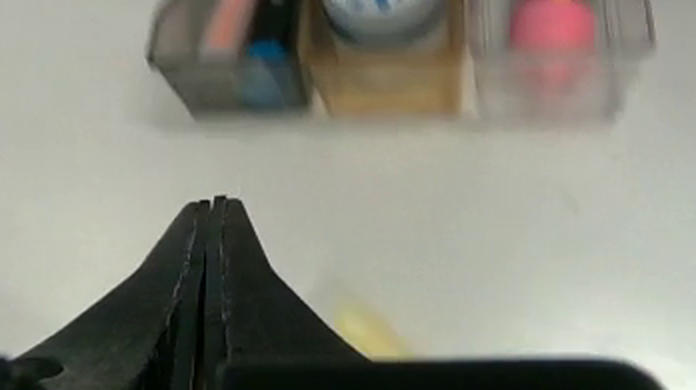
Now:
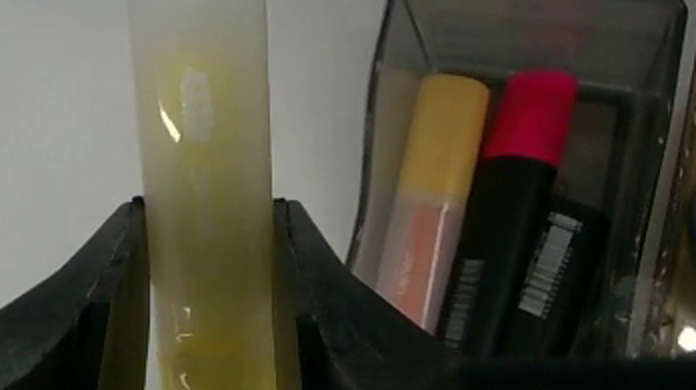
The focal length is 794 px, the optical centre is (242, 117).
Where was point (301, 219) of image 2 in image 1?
on the gripper
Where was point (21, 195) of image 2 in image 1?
out of view
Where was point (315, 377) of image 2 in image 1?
on the gripper
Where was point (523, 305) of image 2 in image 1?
[276, 0]
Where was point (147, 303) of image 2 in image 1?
on the gripper
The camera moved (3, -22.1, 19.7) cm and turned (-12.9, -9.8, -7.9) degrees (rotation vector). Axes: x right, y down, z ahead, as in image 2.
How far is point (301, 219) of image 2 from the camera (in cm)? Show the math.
Match in image 1: it moves with the camera, so can't triangulate
Depth ≈ 13.4 cm
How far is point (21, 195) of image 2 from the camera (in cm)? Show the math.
Match in image 1: out of view, so can't triangulate
Depth ≈ 34.0 cm
